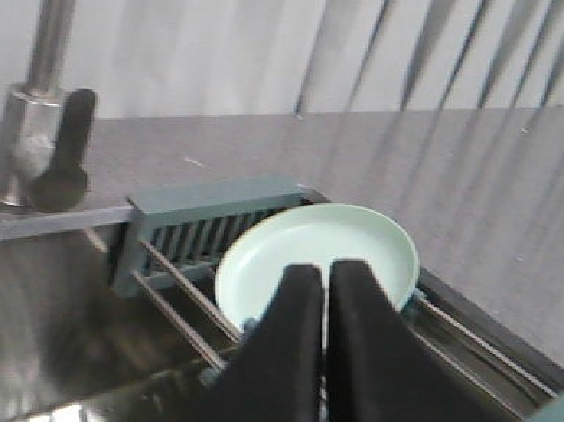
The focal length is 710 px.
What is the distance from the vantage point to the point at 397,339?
0.09 meters

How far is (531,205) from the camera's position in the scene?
2.945 ft

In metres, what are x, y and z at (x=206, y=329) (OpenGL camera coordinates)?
(-0.061, -0.096, -0.597)

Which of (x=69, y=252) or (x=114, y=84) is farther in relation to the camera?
(x=114, y=84)

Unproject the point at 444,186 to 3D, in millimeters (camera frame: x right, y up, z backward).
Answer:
(201, 30, -869)

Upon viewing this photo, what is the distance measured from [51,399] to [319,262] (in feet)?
0.85

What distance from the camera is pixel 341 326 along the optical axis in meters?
0.10

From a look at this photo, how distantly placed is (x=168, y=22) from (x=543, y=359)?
1.608 feet

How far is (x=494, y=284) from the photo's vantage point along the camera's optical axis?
0.68 m

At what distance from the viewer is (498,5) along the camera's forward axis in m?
1.13

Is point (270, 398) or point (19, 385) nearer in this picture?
point (270, 398)

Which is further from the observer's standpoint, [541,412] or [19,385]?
[19,385]

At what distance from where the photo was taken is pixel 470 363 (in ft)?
2.01

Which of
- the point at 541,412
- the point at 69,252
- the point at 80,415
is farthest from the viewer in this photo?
the point at 80,415

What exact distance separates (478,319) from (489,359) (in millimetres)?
39

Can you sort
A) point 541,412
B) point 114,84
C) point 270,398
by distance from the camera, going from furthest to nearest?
point 114,84, point 541,412, point 270,398

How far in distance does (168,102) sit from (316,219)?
0.23m

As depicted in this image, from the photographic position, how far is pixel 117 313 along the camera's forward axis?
646 millimetres

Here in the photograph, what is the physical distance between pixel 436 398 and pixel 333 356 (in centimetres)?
2.5

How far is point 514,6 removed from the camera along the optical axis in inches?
46.27

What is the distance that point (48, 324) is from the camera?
60.3cm

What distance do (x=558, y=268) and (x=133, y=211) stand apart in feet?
1.45

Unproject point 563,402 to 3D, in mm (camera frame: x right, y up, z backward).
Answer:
(207, -141, -533)
